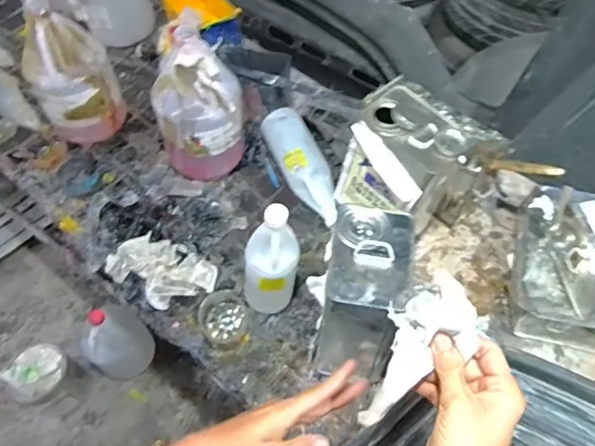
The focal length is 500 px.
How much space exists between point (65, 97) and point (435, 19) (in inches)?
65.62

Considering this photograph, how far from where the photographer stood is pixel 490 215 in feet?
3.232

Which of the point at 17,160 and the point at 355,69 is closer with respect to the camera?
the point at 17,160

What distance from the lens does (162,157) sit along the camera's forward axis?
1.078 metres

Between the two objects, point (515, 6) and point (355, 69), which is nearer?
point (515, 6)

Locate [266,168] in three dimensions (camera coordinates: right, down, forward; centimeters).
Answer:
(-6.6, -11.4, 104.3)

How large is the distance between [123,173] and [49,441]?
37.51 inches

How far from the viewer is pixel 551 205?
0.876 meters

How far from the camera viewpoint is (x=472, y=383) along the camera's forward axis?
405mm

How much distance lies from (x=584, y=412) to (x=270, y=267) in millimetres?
426

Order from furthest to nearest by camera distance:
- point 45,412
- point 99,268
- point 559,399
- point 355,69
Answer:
point 355,69 → point 45,412 → point 99,268 → point 559,399

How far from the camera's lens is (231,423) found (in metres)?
0.457

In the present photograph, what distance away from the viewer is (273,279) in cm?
76.2

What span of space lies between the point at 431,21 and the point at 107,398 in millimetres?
1893

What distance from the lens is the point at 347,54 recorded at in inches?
74.26

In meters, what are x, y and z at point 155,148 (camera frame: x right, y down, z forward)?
(-0.309, -0.163, 1.090)

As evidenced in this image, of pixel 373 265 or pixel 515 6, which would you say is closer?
pixel 373 265

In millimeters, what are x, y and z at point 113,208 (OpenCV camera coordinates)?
(-349, -28, 946)

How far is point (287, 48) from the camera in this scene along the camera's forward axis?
2.091 meters

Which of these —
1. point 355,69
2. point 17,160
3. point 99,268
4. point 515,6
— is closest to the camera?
point 99,268

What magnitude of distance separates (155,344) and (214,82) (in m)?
1.048

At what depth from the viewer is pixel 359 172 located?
84.5 centimetres

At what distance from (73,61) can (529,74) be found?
1.187 m
